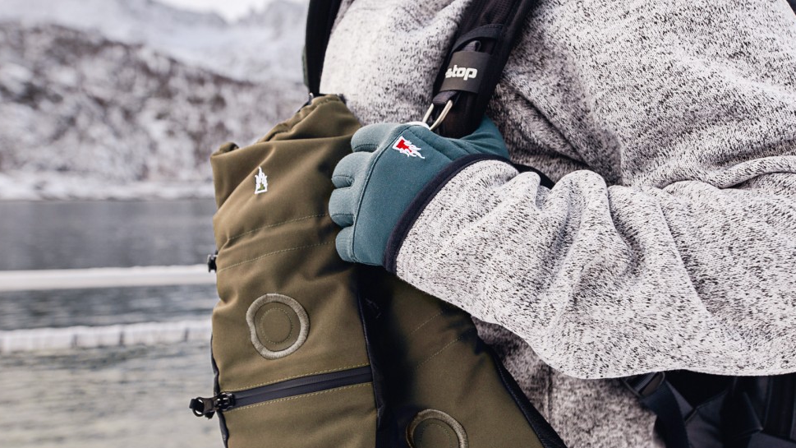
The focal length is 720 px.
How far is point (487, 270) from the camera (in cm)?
42.8
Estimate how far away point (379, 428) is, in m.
0.476
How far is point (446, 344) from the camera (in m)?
0.501
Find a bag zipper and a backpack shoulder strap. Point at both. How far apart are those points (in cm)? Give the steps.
Bag zipper: pixel (278, 391), depth ≈ 48.7 cm
Backpack shoulder strap: pixel (503, 10), depth ≈ 51.6 cm
Offset across the image ≈ 30.9 cm
Depth offset = 51.6 - 48.7 = 2.9 cm
Straight-line distance = √(offset across the image² + depth offset²) = √(30.9² + 2.9²) = 31.0 cm
